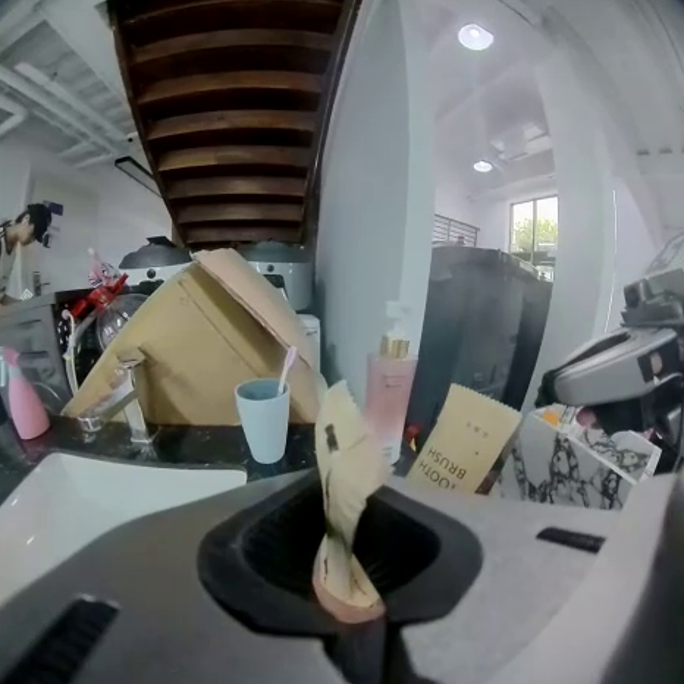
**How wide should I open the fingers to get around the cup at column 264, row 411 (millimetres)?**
67 millimetres.

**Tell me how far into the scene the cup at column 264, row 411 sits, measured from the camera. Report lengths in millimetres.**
298 millimetres.

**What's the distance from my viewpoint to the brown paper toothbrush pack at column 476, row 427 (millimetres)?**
121 millimetres.

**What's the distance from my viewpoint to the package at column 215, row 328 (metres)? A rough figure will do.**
0.32 metres.

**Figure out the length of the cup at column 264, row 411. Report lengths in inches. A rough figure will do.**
5 inches.

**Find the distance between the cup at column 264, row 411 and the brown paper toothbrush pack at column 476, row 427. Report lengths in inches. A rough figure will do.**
10 inches.

